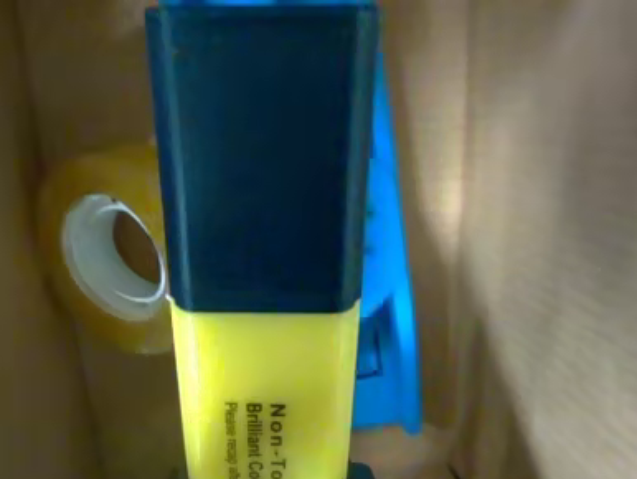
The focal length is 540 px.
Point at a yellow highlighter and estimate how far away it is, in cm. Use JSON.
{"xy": [264, 68], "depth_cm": 5.6}
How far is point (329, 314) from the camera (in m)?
0.067
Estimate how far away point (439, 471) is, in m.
0.206
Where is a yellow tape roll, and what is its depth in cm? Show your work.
Pixel: (103, 189)
Edges: (94, 153), (110, 341)
Size in pixels = sqrt((110 - 94)^2 + (341 - 153)^2) = 189 px
Real size: about 5.4 cm
Distance from the camera = focal length * real size / size in pixels = 540 * 5.4 / 189 = 15.4 cm
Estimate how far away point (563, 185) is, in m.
0.123
